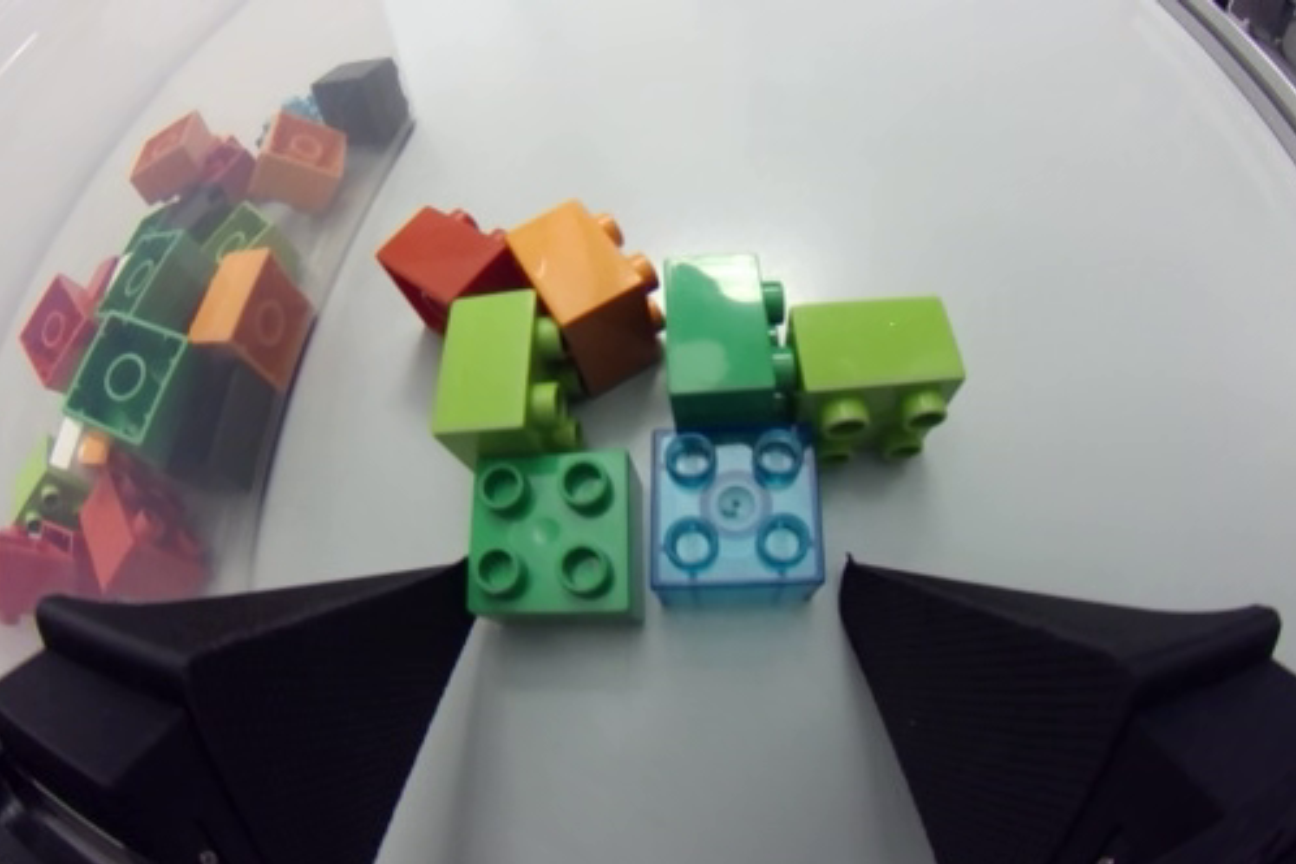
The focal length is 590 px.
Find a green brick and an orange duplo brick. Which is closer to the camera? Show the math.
Green brick: pixel (558, 503), depth ≈ 10.9 cm
Orange duplo brick: pixel (256, 310), depth ≈ 13.0 cm
Comparison: 10.9 < 13.0
Closer to the camera: green brick
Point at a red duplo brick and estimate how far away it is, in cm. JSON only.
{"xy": [448, 261], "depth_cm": 12.4}
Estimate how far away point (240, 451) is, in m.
0.127
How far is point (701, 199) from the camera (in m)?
0.164
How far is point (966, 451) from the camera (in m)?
0.124
